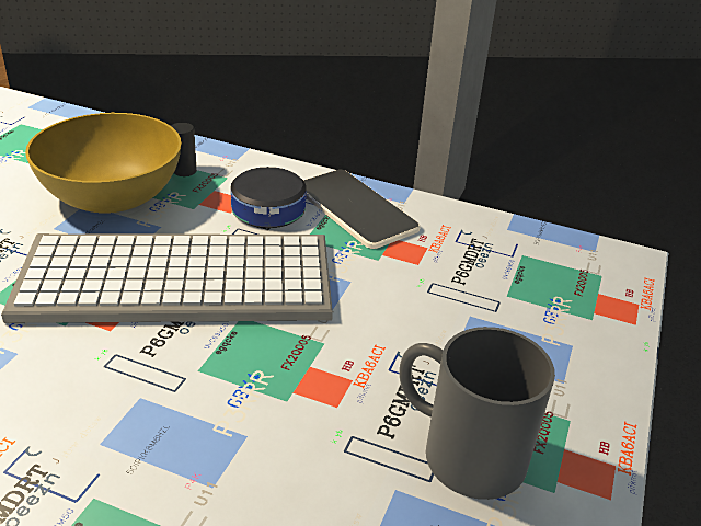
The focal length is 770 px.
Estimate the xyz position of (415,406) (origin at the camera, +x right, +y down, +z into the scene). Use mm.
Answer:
(52, 115, 616)

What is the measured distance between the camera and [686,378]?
6.645 feet

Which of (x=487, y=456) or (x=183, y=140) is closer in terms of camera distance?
(x=487, y=456)

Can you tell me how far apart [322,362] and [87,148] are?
432mm

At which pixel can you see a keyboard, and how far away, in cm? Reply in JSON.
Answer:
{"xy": [171, 278], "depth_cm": 74.7}

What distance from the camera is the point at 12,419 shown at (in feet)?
2.01

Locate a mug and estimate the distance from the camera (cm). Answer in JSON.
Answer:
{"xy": [473, 425], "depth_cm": 53.7}

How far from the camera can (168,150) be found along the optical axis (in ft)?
2.97

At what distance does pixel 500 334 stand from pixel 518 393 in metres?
0.06

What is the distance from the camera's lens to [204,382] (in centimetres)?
65.9

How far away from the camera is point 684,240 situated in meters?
2.57

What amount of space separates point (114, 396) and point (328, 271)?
0.801ft

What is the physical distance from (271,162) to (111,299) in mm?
332

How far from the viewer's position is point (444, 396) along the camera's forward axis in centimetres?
55.1

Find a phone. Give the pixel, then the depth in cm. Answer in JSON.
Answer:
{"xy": [359, 209], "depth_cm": 88.4}

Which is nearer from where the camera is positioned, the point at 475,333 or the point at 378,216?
the point at 475,333

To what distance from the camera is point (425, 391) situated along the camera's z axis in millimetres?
666

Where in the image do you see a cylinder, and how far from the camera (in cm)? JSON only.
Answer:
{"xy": [187, 150], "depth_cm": 91.8}

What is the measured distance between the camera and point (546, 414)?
0.65 m

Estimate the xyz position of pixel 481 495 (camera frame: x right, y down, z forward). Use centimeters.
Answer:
(9.8, 17.4, 57.6)

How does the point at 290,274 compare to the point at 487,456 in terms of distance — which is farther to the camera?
the point at 290,274
